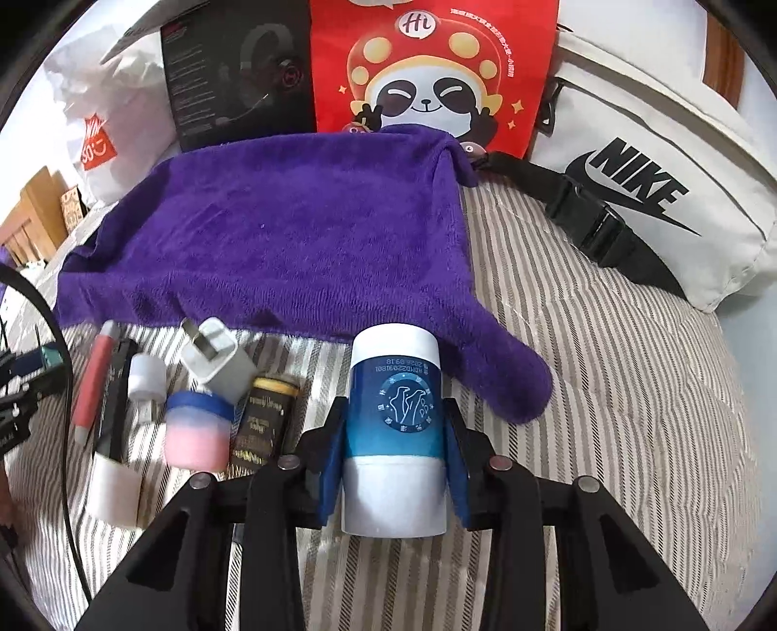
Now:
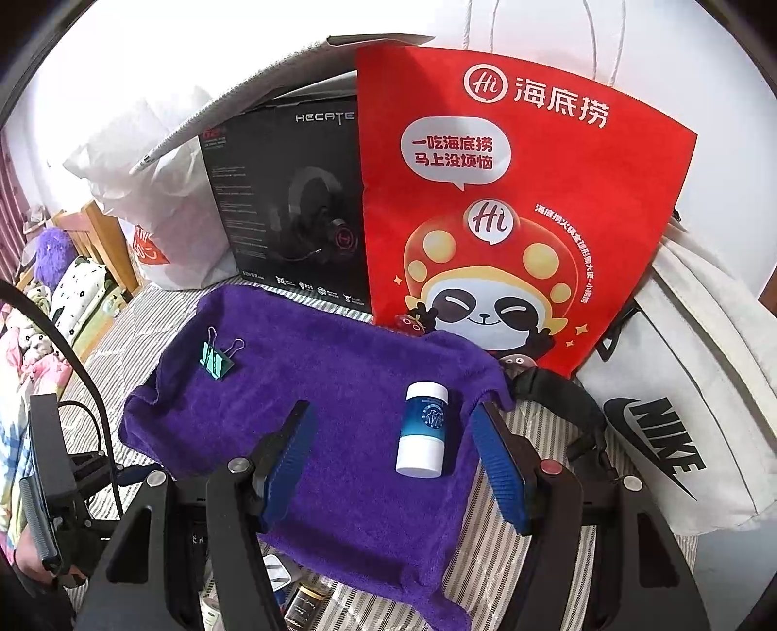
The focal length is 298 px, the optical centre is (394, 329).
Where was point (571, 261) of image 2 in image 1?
[489, 42]
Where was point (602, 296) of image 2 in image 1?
[524, 71]
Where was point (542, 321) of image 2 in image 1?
[479, 99]
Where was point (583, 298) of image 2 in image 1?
[509, 73]
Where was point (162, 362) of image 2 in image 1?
[103, 224]
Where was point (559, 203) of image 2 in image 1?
[468, 6]
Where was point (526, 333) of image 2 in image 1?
[468, 116]
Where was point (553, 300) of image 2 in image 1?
[483, 76]
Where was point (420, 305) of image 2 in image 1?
[365, 106]
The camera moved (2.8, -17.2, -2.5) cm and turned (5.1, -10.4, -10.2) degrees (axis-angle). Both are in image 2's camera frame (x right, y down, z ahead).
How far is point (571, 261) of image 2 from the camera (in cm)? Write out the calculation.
In image 1: (489, 42)
Lens distortion: too large to triangulate
Depth ≈ 18.7 cm
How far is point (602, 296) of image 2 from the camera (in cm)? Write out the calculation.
In image 1: (524, 71)
Lens distortion: too large to triangulate
Depth ≈ 19.4 cm
